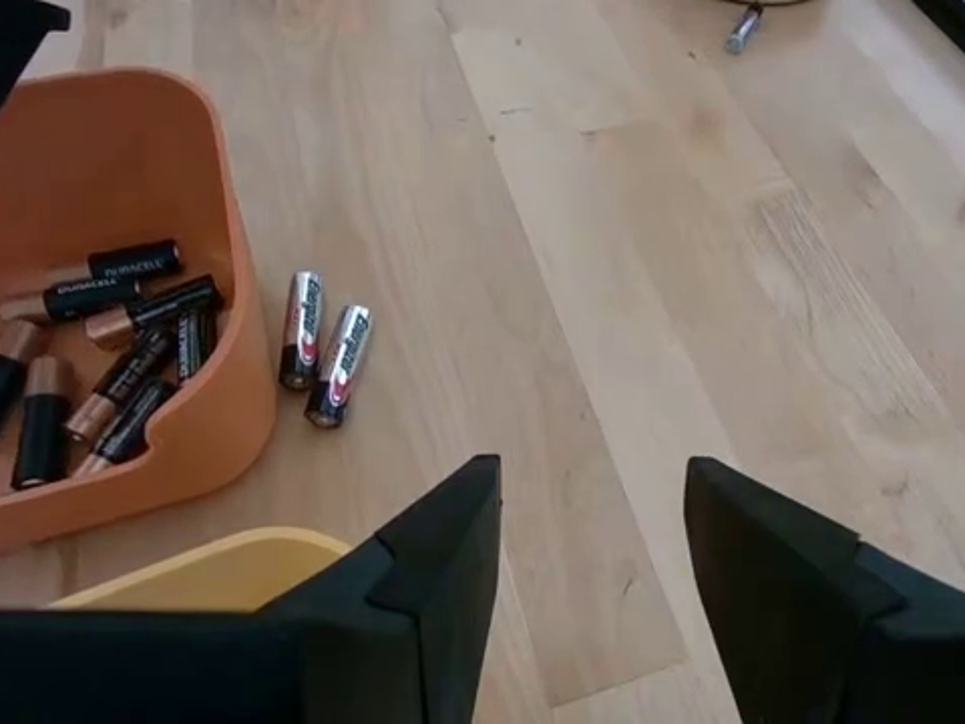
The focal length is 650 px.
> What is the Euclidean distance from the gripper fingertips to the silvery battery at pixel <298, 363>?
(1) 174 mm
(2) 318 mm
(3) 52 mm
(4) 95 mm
1
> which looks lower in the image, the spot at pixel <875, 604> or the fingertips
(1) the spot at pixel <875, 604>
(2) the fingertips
1
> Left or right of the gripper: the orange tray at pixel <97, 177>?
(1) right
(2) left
2
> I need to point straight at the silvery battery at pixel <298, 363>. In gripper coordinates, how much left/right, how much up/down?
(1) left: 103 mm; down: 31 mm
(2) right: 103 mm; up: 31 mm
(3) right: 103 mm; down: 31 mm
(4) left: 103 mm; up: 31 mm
1
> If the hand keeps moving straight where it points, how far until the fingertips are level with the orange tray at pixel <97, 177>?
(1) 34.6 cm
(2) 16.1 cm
2
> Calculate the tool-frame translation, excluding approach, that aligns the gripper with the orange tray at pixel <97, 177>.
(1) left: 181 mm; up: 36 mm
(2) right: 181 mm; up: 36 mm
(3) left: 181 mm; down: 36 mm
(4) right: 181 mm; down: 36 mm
1
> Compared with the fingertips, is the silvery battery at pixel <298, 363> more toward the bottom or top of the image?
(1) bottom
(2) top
2
